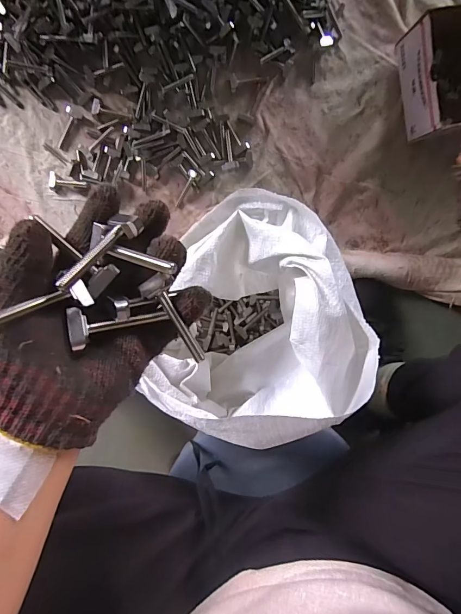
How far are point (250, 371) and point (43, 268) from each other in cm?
31.5

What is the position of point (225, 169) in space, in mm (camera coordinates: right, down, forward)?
(-7, -214, 578)

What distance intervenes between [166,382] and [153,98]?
425mm

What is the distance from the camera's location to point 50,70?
1.776ft

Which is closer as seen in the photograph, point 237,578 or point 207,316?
point 237,578

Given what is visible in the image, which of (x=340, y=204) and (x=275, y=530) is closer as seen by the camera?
(x=275, y=530)

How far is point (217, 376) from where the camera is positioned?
0.478 m

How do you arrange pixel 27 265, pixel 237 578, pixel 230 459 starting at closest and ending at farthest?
pixel 27 265 < pixel 237 578 < pixel 230 459

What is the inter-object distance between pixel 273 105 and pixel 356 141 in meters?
0.142

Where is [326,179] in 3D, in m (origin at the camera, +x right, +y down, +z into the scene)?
(0.153, -0.203, 0.590)

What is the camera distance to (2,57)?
1.767 ft

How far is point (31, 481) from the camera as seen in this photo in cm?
20.8

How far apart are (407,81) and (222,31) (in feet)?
0.931

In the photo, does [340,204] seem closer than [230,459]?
No

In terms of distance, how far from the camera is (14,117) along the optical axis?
22.09 inches

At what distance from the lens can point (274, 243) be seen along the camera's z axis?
360mm

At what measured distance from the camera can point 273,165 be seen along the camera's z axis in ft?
1.916

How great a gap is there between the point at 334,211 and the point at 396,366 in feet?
0.864

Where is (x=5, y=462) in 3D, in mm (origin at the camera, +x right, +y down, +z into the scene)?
(-123, 85, 203)

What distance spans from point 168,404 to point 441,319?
0.477 m

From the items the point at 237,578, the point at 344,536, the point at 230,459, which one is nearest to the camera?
the point at 237,578

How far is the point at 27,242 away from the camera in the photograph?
8.05 inches

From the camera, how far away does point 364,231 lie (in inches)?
23.77
